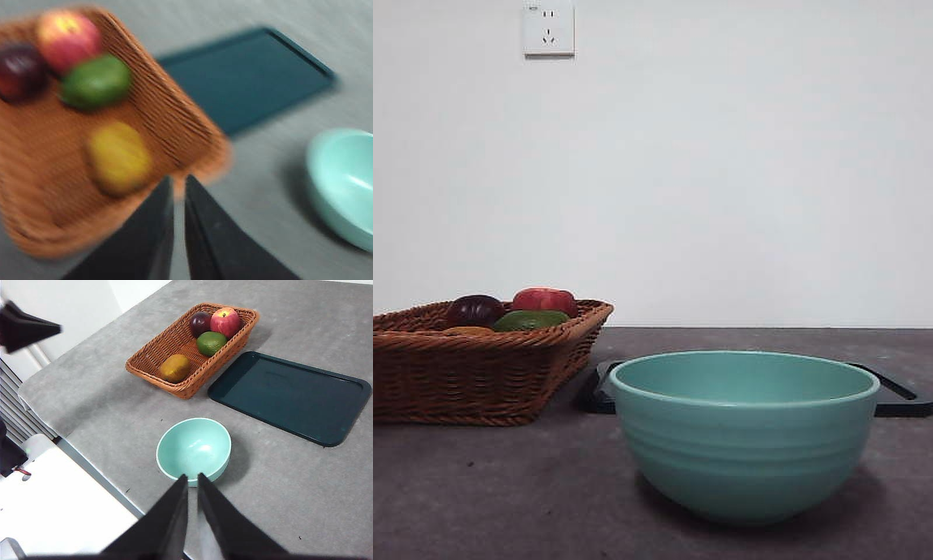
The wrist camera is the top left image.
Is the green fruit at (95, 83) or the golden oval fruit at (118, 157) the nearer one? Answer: the golden oval fruit
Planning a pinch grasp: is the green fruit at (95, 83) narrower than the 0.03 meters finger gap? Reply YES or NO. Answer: NO
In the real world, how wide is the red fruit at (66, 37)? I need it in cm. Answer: about 6.7 centimeters
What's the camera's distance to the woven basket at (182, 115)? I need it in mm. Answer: about 374 millimeters
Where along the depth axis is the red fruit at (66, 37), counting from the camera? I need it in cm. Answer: about 41.4 centimeters
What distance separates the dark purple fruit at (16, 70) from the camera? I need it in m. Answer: about 0.390 meters
